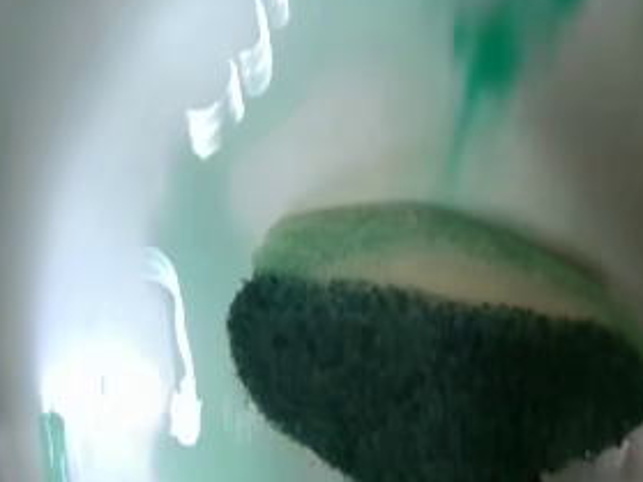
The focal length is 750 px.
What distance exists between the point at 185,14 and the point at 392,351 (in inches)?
1.68

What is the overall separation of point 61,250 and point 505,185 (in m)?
0.052

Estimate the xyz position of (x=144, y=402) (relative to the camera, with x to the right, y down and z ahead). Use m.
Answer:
(-0.021, 0.020, 0.097)

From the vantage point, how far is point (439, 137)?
85 millimetres

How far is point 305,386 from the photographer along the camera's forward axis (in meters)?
0.077

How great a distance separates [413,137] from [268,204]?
18mm

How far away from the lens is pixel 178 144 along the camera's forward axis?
0.088 metres

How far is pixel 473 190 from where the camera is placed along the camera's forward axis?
0.086m

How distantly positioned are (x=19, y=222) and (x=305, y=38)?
0.039 metres

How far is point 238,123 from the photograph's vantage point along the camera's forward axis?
87 millimetres

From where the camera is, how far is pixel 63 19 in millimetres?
85

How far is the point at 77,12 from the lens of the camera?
0.084 metres

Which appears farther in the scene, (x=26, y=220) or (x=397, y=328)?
(x=26, y=220)

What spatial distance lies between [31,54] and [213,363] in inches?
1.57

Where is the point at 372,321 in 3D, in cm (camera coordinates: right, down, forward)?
(0.5, 0.8, 7.3)

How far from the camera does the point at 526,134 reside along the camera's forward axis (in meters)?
0.084

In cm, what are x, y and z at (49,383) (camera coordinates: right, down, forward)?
(-3.2, 1.7, 9.8)

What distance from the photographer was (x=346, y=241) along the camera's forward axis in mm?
84
